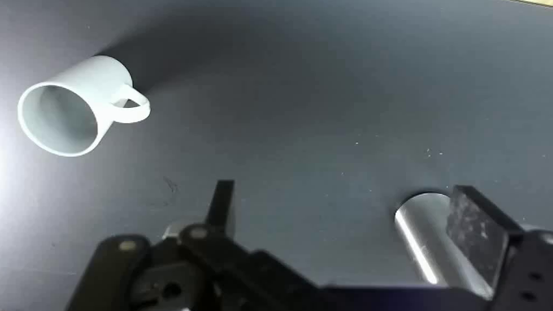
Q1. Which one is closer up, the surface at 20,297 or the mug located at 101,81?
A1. the mug located at 101,81

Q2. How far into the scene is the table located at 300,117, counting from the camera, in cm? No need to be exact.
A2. ~54 cm

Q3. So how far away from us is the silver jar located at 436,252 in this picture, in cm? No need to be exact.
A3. ~51 cm

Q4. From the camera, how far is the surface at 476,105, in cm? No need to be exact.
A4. ~53 cm

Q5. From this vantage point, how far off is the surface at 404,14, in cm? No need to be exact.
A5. ~48 cm

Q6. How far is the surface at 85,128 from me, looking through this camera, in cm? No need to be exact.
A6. ~46 cm

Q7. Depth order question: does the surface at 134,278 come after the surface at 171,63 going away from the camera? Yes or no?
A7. no

